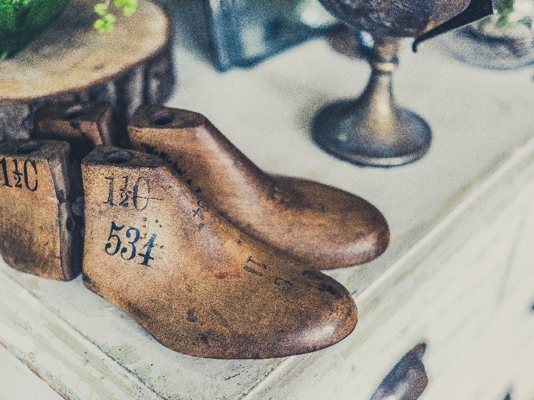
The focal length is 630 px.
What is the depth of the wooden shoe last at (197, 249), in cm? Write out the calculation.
Opposite edges: (83, 159), (342, 339)
Real span: about 21.7 cm
Span in the image = sqrt((342 - 83)^2 + (339 - 159)^2) = 315 px
Depth = focal length * real span / span in the image = 630 * 21.7 / 315 = 43.4 cm
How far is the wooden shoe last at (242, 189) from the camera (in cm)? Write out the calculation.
Opposite edges: (129, 121), (380, 254)
Real span: about 22.9 cm
Span in the image = sqrt((380 - 129)^2 + (254 - 121)^2) = 284 px
Depth = focal length * real span / span in the image = 630 * 22.9 / 284 = 50.8 cm
